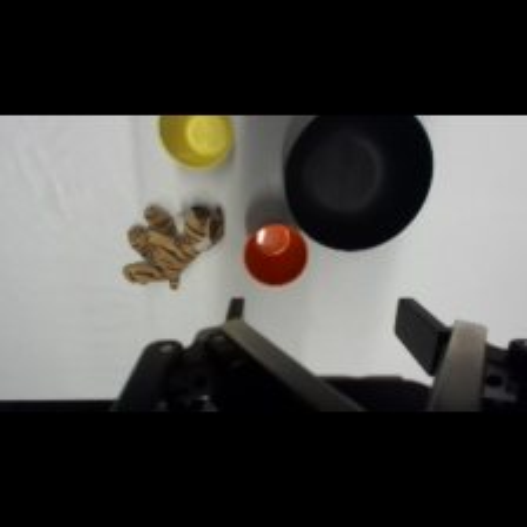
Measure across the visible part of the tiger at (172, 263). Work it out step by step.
Real size ≈ 10.4 cm
Edge pixels: (172, 217), (172, 288)
Size in the image = 288 − 217 = 71 px
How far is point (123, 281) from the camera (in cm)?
43.8
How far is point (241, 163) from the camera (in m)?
0.384
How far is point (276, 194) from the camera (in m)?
0.400
